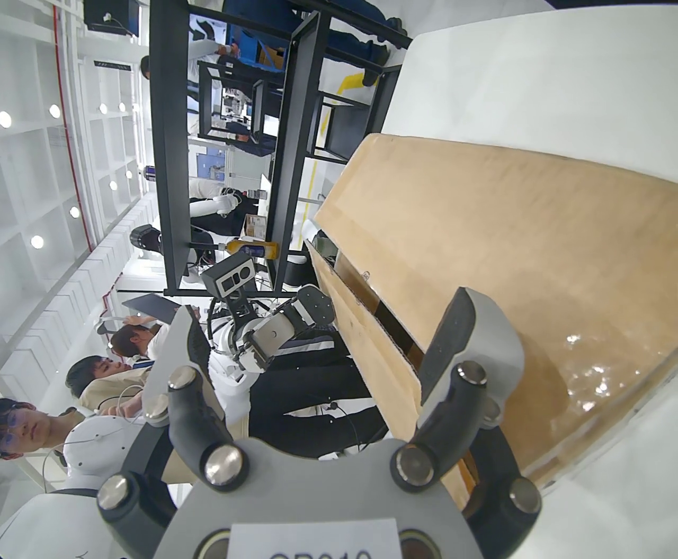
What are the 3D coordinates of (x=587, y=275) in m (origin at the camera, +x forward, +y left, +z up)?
(0.094, -0.101, 0.001)

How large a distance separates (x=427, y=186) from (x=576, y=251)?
10.9cm

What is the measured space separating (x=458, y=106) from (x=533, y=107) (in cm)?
12.3

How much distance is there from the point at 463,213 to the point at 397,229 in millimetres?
56

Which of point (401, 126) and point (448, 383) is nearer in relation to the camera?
point (448, 383)

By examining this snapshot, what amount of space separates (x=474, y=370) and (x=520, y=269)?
0.072 meters

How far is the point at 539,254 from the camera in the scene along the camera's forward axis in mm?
112

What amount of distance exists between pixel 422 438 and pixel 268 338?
288 mm

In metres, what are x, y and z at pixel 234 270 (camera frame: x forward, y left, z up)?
(0.330, 0.127, 0.007)

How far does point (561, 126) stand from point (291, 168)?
0.619 meters

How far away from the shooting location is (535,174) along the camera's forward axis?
126mm

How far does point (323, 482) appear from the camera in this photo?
0.051 metres

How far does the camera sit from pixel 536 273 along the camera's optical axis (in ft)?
0.361

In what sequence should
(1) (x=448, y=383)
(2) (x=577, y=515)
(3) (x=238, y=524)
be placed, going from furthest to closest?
1. (2) (x=577, y=515)
2. (1) (x=448, y=383)
3. (3) (x=238, y=524)

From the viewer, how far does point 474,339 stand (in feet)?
0.252

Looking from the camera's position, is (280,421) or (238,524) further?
(280,421)

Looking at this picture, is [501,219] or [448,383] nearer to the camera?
[448,383]

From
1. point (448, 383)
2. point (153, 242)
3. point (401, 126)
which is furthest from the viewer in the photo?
point (153, 242)

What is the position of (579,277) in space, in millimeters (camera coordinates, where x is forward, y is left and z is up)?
(96, -99, 0)

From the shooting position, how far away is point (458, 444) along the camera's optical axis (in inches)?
2.41

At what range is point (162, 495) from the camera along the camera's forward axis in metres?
0.062

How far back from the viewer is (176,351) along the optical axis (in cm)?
8.9

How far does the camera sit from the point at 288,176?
74.8 centimetres
